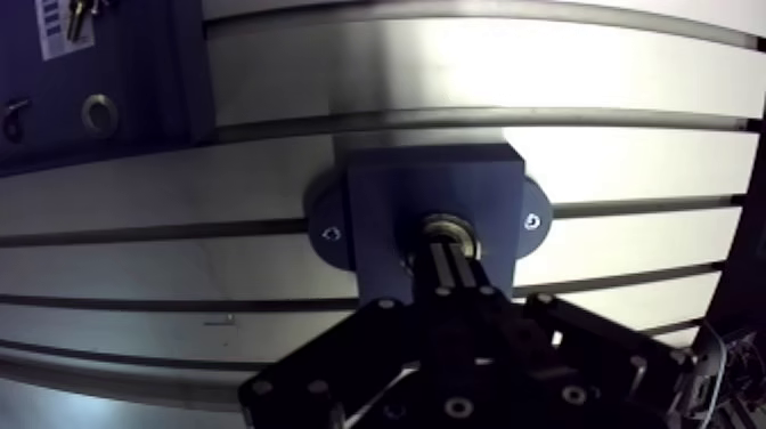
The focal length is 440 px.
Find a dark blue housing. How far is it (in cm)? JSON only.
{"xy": [382, 194], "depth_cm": 17.9}
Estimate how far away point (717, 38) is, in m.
0.17
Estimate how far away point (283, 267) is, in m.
0.23
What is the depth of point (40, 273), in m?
0.23
